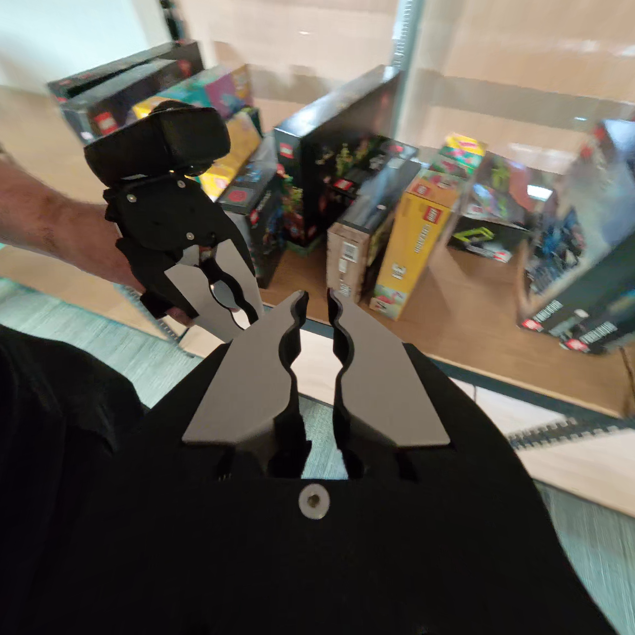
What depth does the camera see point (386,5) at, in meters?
0.595 meters
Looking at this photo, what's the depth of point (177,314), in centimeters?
21.8 centimeters
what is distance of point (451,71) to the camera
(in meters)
0.674 meters
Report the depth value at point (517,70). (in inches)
24.9 inches
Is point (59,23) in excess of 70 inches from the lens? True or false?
false
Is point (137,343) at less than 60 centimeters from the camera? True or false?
false
